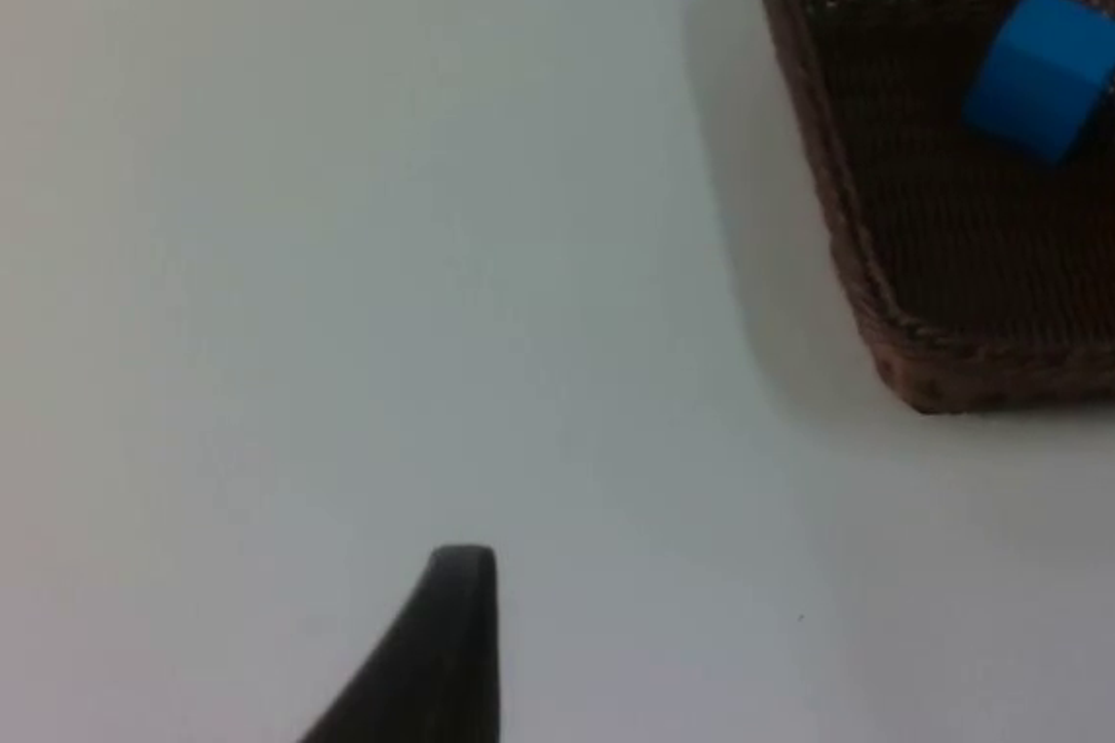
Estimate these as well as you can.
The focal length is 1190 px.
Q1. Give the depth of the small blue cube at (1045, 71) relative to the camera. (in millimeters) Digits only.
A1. 521

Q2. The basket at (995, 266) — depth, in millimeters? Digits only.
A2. 517

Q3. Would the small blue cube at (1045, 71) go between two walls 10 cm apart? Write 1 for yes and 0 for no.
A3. 1

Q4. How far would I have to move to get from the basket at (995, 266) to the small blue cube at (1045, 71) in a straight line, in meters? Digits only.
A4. 0.087

